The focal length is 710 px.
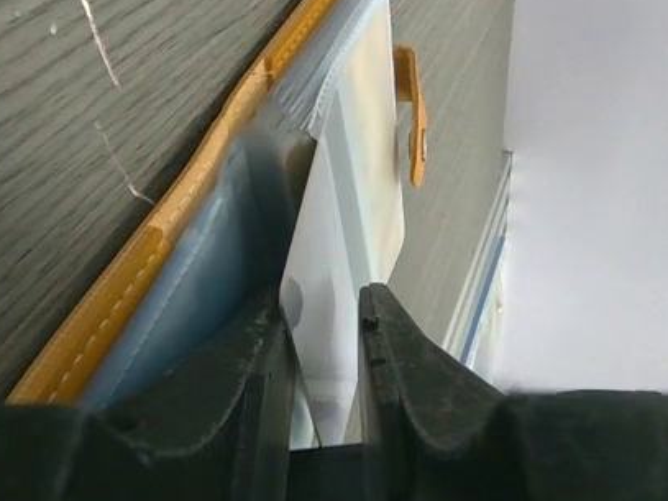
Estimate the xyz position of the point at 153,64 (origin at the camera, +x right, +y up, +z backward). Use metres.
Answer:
(-0.027, 0.028, -0.105)

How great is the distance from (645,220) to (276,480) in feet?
1.664

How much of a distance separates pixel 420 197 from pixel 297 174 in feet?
0.527

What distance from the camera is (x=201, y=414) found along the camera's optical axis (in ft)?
0.252

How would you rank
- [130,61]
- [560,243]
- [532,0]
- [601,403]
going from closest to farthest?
[601,403]
[130,61]
[532,0]
[560,243]

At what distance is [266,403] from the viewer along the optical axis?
94 mm

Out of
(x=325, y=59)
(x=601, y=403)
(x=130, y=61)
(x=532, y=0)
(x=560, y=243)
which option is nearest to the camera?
(x=601, y=403)

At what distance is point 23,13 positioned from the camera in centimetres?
8.0

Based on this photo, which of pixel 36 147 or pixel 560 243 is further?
pixel 560 243

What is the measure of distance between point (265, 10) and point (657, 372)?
61.0cm

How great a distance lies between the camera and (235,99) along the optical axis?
12.7 centimetres

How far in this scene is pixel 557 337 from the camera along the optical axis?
2.166 feet

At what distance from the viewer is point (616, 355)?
2.121ft

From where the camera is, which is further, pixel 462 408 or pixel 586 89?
pixel 586 89

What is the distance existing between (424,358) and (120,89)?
0.057 m

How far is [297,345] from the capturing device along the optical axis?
14.0cm

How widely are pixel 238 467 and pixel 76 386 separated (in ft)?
0.115

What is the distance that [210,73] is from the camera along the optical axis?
121 millimetres

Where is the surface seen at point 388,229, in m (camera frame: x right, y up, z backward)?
(0.015, 0.006, -0.199)

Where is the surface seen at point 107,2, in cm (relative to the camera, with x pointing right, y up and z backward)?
(-3.0, 3.3, -9.3)

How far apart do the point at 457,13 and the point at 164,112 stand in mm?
213

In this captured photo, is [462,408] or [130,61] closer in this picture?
[462,408]

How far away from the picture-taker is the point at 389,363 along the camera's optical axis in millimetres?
95
